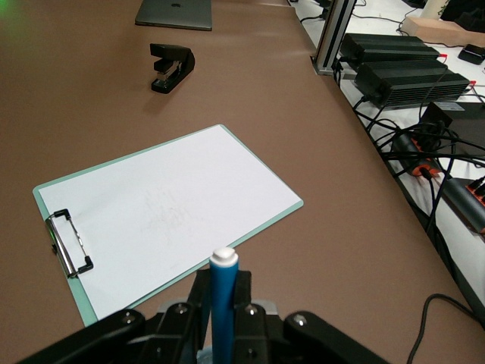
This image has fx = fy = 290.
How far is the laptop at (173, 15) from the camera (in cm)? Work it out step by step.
Actual size ≈ 21.9 cm
Endpoints: (136, 15), (211, 15)
Size in the image = 211 − 136 = 75 px
Distance from the camera = focal length × actual size ÷ size in the image = 290 × 21.9 ÷ 75 = 84.7 cm
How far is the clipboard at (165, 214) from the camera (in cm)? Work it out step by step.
Actual size ≈ 29.7 cm
Endpoints: (69, 253), (273, 172)
Size in the image = √((273 − 69)² + (253 − 172)²) = 219 px
Distance from the camera = focal length × actual size ÷ size in the image = 290 × 29.7 ÷ 219 = 39.3 cm
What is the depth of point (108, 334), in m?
0.10
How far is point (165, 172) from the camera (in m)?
0.44
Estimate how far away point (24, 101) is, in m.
0.51
